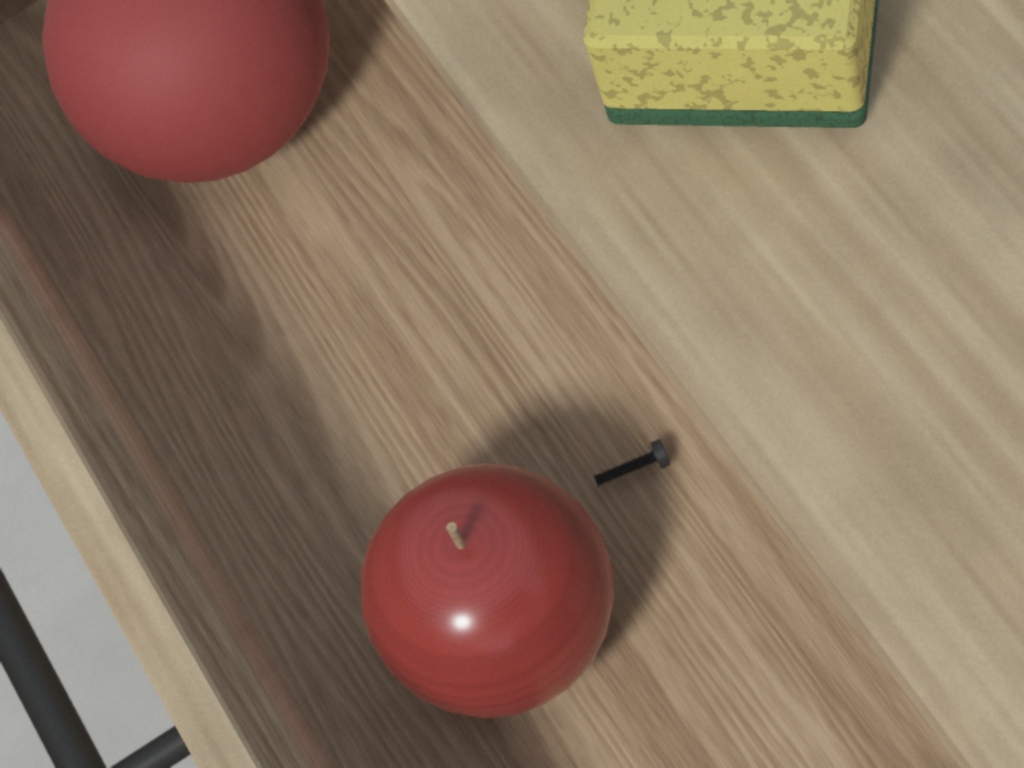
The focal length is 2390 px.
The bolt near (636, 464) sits 63 cm from the camera.
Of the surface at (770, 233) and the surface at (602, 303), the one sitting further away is the surface at (602, 303).
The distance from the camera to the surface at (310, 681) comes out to 62 cm.
